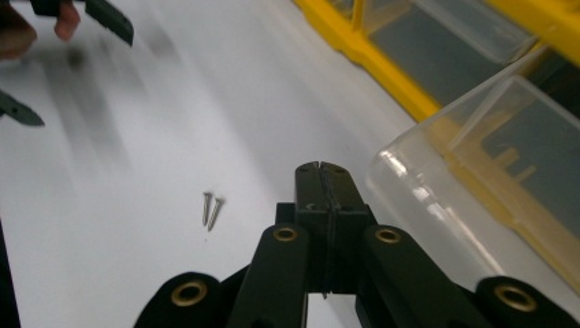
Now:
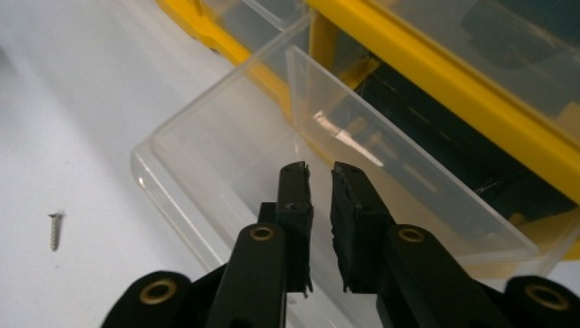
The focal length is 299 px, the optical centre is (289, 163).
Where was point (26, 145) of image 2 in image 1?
[184, 127]
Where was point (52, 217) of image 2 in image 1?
[206, 196]
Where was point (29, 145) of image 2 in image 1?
[186, 128]
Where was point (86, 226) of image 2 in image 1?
[233, 208]
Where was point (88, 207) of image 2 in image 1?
[235, 191]
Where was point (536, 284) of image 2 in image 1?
on the gripper
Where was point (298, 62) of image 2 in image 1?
[513, 94]
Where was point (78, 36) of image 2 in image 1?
[231, 36]
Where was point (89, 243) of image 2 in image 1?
[235, 225]
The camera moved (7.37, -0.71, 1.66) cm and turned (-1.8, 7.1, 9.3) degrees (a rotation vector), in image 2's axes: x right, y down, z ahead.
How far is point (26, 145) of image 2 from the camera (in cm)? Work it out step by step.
Same point in image 1: (184, 127)
Lens distortion: small
With the camera's turn undone = (184, 127) rotated by (1.8, -7.1, -9.3) degrees = (134, 137)
Shift in x = 134 − 26 = 108 px
Pixels from centre = 134 − 289 = -155 px
Depth = (focal length × move right − pixels from centre × move ahead) ÷ shift = (299 × 7.37 − (-155) × 1.66) ÷ 108 = (2203.63 − (-257.3)) ÷ 108 = 2460.93 ÷ 108 = 22.8 cm
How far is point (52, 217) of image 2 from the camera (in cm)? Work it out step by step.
Same point in image 1: (206, 196)
Lens distortion: small
With the camera's turn undone = (206, 196) rotated by (1.8, -7.1, -9.3) degrees = (171, 204)
Shift in x = 171 − 52 = 119 px
Pixels from centre = 171 − 289 = -118 px
Depth = (focal length × move right − pixels from centre × move ahead) ÷ shift = (299 × 7.37 − (-118) × 1.66) ÷ 119 = (2203.63 − (-195.88)) ÷ 119 = 2399.51 ÷ 119 = 20.2 cm
